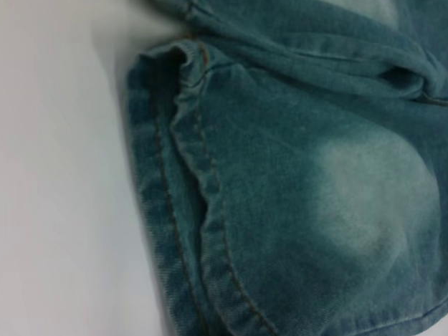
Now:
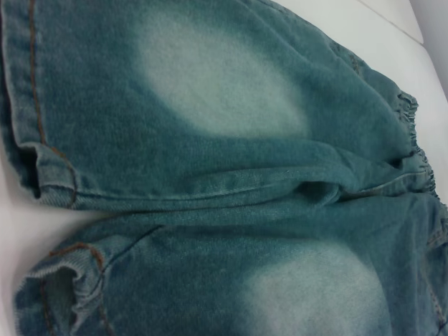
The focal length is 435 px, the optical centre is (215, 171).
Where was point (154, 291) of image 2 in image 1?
[244, 122]
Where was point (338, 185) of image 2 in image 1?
[424, 79]
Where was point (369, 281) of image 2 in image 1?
[428, 187]
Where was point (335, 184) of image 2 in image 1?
[421, 76]
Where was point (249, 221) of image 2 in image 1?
[336, 87]
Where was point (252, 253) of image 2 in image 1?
[332, 119]
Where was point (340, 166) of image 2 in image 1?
[428, 63]
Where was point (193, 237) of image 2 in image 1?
[283, 84]
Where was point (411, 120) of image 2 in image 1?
out of view
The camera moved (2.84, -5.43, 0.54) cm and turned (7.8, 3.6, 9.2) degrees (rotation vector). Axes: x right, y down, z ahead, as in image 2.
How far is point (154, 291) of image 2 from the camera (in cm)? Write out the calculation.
Same point in image 1: (244, 122)
Lens distortion: small
Without the rotation = (244, 122) rotated by (-7.8, -3.6, -9.2) degrees = (213, 179)
Disparity in y = 179 - 291 = -112 px
Pixels from centre = 179 - 171 = 8 px
Depth = (focal length * move down - pixels from centre * move ahead) / disparity = (435 * (-5.43) - 8 * 0.54) / (-112) = (-2362.05 - 4.32) / (-112) = -2366.37 / (-112) = 21.1 cm
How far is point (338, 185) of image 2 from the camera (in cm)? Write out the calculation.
Same point in image 1: (424, 79)
Lens distortion: small
Without the rotation = (424, 79) rotated by (-7.8, -3.6, -9.2) degrees = (375, 113)
Disparity in y = 113 - 185 = -72 px
Pixels from centre = 113 - 171 = -58 px
Depth = (focal length * move down - pixels from centre * move ahead) / disparity = (435 * (-5.43) - (-58) * 0.54) / (-72) = (-2362.05 - (-31.32)) / (-72) = -2330.73 / (-72) = 32.4 cm
